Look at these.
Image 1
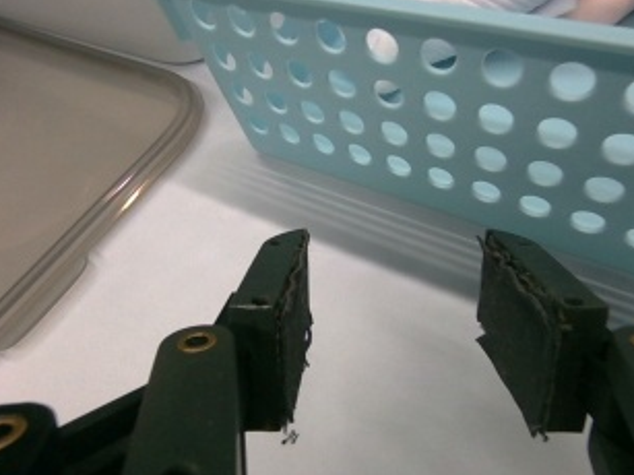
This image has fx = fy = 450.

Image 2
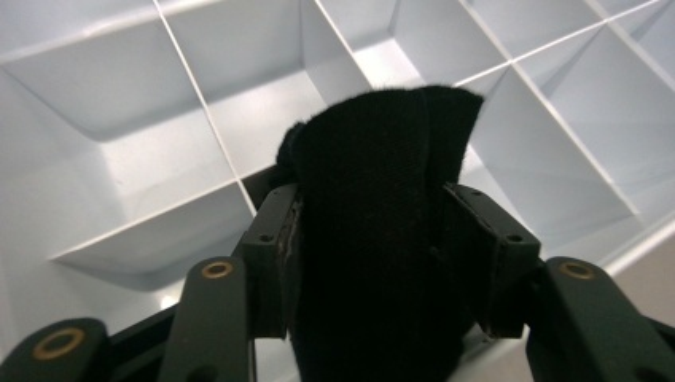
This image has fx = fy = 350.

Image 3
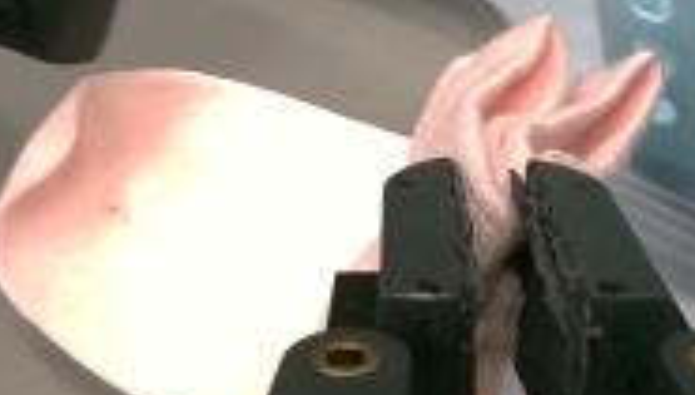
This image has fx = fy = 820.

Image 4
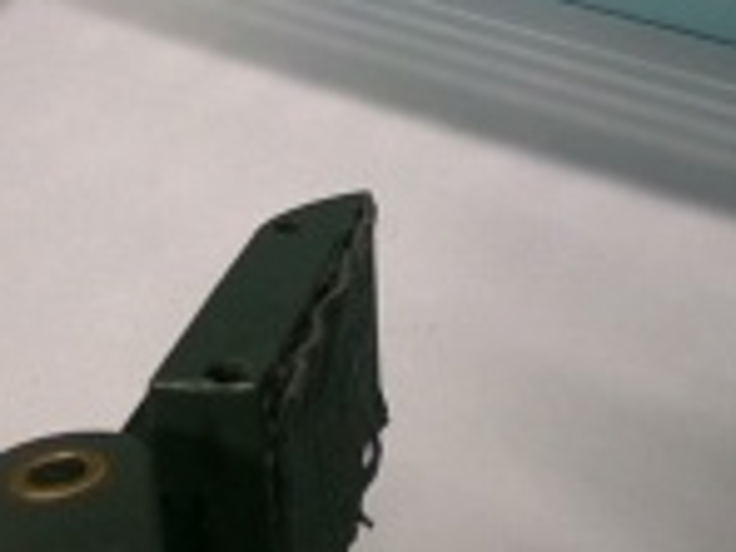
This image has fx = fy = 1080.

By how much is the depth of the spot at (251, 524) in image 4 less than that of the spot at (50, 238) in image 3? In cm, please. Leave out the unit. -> 12.8
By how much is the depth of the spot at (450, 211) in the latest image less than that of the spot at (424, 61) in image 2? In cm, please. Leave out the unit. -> 4.4
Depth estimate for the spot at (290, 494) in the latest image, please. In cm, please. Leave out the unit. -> 7.4
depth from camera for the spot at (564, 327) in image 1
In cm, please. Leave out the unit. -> 6.7
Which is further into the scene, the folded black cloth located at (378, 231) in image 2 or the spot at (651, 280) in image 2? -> spot at (651, 280) in image 2
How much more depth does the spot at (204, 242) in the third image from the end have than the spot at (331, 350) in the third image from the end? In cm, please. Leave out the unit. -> 5.7
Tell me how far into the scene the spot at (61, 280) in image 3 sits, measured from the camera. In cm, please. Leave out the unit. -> 19.9
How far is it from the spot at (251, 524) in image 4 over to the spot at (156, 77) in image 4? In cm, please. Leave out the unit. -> 12.2
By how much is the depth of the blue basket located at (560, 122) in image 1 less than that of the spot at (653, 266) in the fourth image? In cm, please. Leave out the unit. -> 3.9
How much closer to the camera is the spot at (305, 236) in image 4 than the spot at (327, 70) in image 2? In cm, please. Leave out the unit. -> 7.5
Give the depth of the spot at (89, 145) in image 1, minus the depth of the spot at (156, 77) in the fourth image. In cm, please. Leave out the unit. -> 4.3
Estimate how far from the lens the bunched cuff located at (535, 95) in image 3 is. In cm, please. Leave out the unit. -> 11.0
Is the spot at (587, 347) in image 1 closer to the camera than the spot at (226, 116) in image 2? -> Yes.
